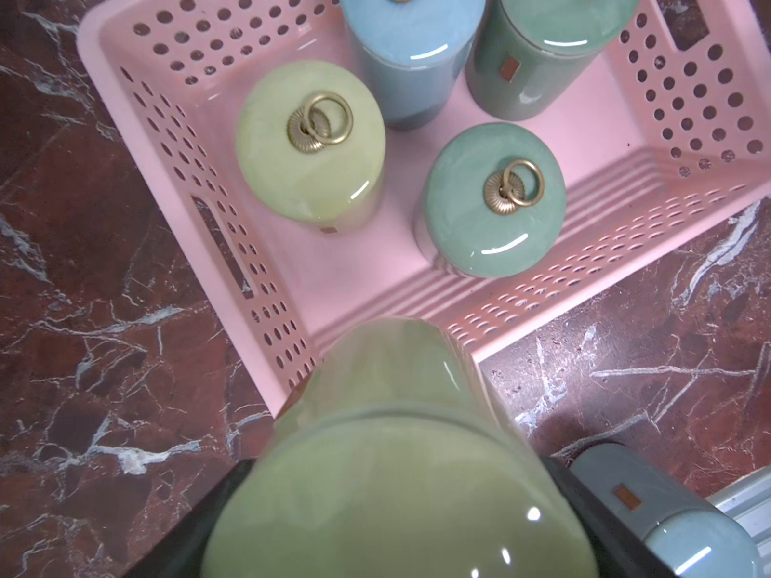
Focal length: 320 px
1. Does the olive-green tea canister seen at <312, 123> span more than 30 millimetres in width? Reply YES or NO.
YES
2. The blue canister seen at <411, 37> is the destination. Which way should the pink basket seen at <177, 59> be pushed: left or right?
right
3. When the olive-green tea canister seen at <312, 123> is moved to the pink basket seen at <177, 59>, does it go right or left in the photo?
left
